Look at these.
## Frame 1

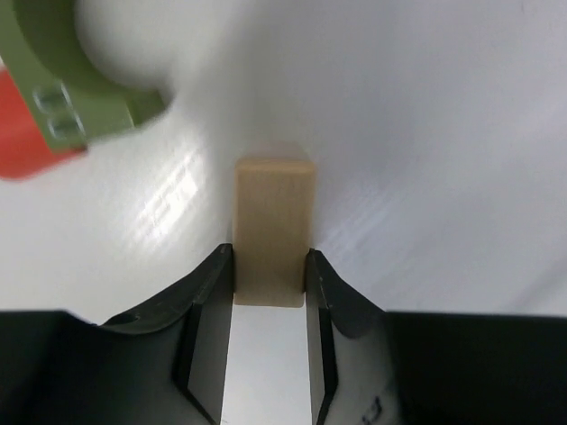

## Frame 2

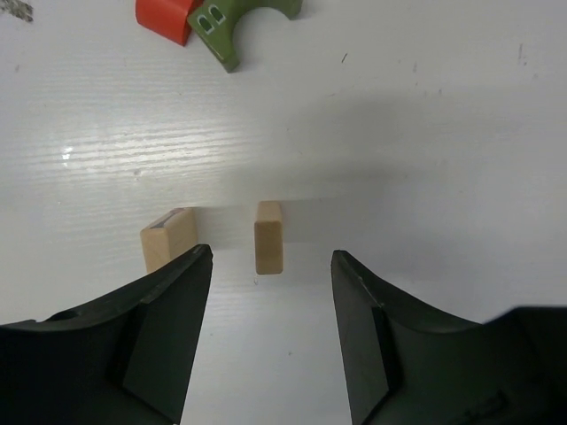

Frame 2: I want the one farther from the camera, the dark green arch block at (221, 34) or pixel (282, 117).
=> pixel (282, 117)
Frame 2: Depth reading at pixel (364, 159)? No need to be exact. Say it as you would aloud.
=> nine inches
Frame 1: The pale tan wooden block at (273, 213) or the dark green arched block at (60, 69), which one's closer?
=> the dark green arched block
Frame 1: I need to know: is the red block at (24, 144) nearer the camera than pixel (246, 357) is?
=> yep
